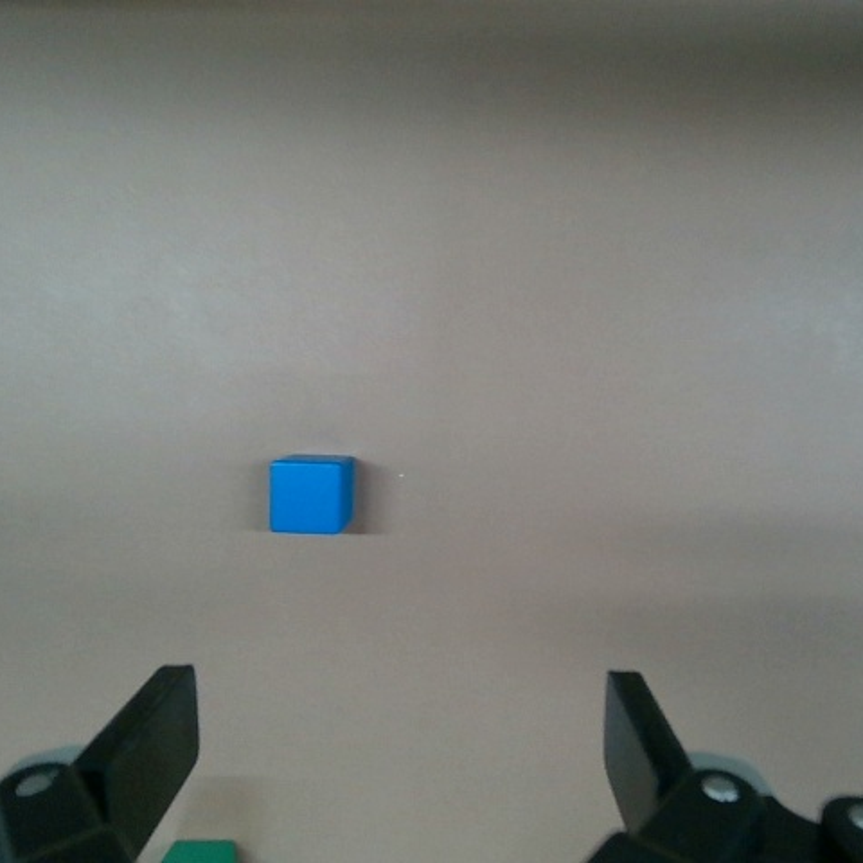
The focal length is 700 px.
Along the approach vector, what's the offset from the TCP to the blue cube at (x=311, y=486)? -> Roughly 12.1in ahead of the tips.
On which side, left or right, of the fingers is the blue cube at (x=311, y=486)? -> Left, as far as I can tell.
